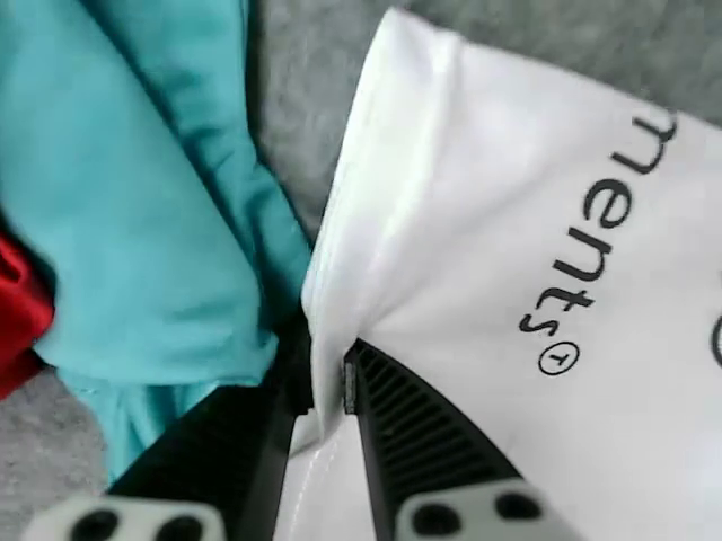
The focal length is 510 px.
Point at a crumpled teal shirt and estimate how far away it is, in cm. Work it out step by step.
Position in the image: (137, 203)
Opposite edges: (28, 247), (279, 187)
Size in pixels = √((279 - 28)² + (247 - 187)²) = 258 px
True size ≈ 5.7 cm
Depth = focal length · true size / size in pixels = 510 · 5.7 / 258 = 11.3 cm
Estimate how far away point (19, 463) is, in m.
0.165
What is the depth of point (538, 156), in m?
0.124
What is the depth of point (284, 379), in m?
0.113
